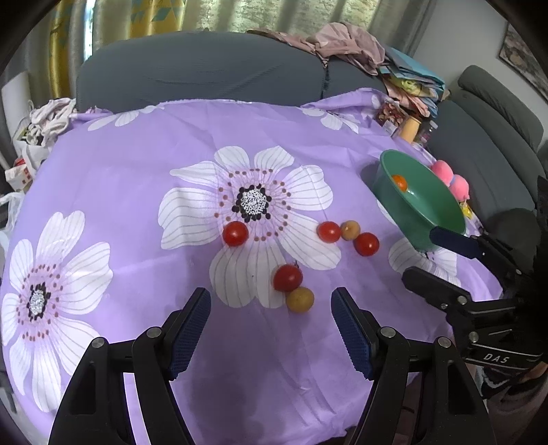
I'm curious how wide the red tomato at column 235, row 232 is. Answer: 2.8cm
The purple flowered cloth at column 130, row 203 is how far from the camera? Answer: 21.9cm
What's the 3D distance the green bowl at column 427, row 206 to the red tomato at column 235, row 232? Answer: 39.8cm
depth from camera for the red tomato at column 235, row 232 Answer: 21.8cm
